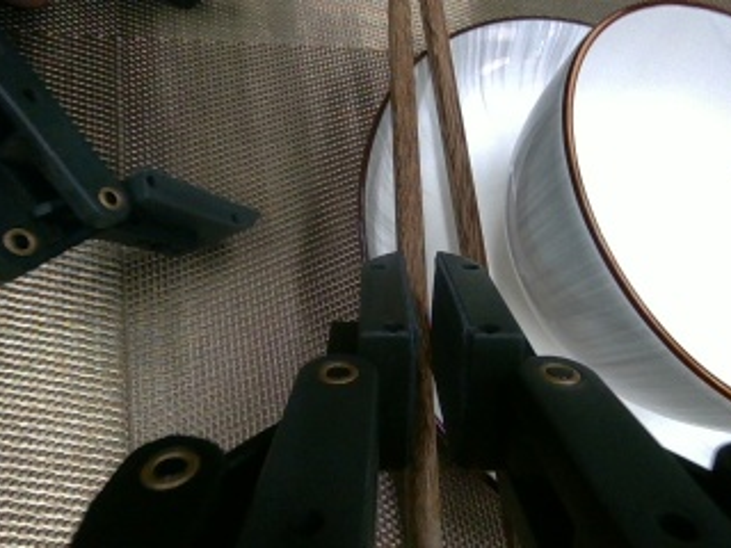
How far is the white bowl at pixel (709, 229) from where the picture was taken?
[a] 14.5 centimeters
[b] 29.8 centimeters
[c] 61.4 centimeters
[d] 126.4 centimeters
[a] 14.5 centimeters
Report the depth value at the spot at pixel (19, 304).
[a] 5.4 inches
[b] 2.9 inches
[a] 5.4 inches
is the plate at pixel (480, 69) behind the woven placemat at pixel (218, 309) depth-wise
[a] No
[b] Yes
[b] Yes
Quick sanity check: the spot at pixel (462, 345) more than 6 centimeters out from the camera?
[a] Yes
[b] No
[a] Yes
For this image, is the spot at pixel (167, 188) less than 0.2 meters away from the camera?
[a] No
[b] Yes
[b] Yes
